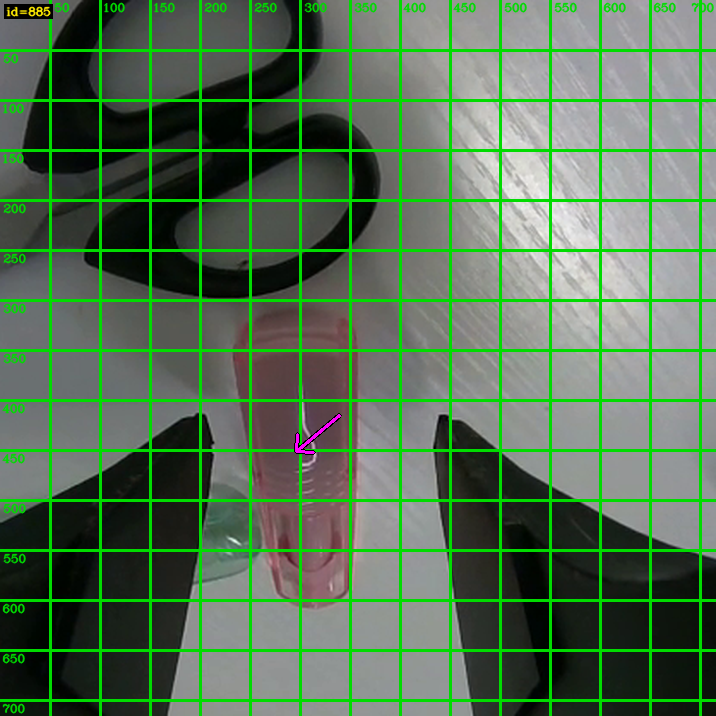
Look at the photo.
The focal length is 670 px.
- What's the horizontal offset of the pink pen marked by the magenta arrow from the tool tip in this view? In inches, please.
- left: 0.2 inches
